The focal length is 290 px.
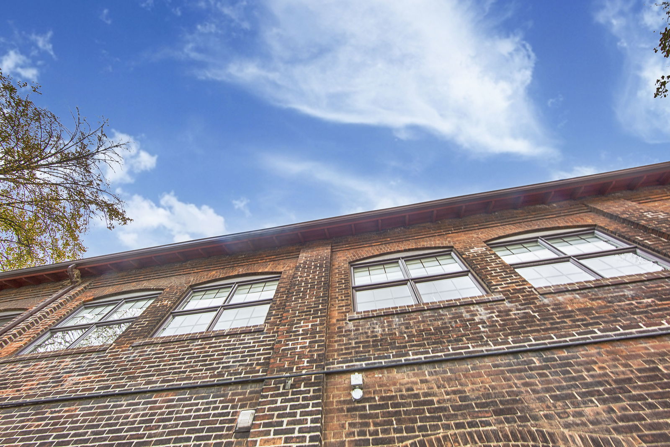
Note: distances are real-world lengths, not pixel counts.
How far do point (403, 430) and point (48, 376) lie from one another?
6.07 metres

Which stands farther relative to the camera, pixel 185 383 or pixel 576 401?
pixel 185 383

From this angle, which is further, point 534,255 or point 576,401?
point 534,255

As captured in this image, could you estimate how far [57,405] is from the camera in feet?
14.6

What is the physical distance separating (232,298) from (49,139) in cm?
603

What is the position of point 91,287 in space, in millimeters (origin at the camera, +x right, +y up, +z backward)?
(-6929, -1802, -8219)

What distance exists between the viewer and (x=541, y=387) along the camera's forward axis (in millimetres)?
3477

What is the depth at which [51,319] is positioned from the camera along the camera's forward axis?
688 centimetres

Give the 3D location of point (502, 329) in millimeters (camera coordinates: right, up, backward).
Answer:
(2532, -1600, -4379)

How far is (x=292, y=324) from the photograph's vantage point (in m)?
5.06

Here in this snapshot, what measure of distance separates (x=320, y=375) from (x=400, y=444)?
4.26 ft

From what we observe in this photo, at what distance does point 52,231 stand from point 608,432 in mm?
12293

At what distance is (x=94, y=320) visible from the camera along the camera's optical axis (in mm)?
6930

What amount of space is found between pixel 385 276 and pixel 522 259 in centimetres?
297

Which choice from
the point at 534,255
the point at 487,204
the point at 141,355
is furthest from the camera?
the point at 487,204

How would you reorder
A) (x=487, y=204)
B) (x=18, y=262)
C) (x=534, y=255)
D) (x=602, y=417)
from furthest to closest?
(x=18, y=262)
(x=487, y=204)
(x=534, y=255)
(x=602, y=417)

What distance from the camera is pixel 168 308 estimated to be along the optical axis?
257 inches

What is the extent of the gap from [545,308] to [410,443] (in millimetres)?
3112

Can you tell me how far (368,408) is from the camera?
359 cm

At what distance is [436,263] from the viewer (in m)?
6.61

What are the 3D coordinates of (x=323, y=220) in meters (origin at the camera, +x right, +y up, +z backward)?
(-0.31, 0.09, -7.91)

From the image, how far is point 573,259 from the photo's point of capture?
5930mm

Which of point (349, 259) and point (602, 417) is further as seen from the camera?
point (349, 259)
